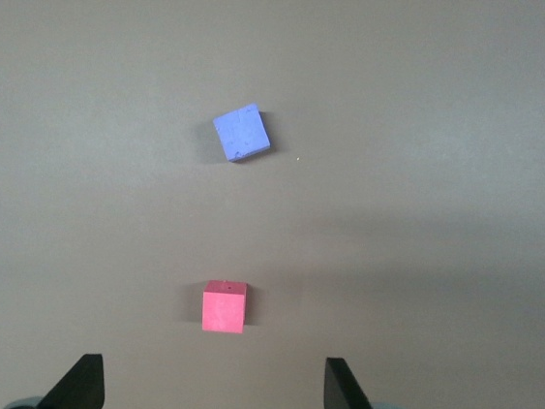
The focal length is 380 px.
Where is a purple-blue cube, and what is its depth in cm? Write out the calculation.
Pixel: (240, 128)
Edges: (233, 110), (250, 155)
Span in the image = sqrt((250 - 233)^2 + (155 - 110)^2) = 48 px
True span ≈ 6.2 cm
Depth = focal length * true span / span in the image = 380 * 6.2 / 48 = 49.1 cm
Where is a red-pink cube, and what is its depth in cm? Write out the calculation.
Pixel: (223, 296)
Edges: (221, 330), (226, 281)
Span in the image = sqrt((226 - 221)^2 + (330 - 281)^2) = 49 px
True span ≈ 7.4 cm
Depth = focal length * true span / span in the image = 380 * 7.4 / 49 = 57.4 cm
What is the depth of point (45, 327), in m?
0.626
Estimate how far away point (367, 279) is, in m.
0.580
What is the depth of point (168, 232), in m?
0.587
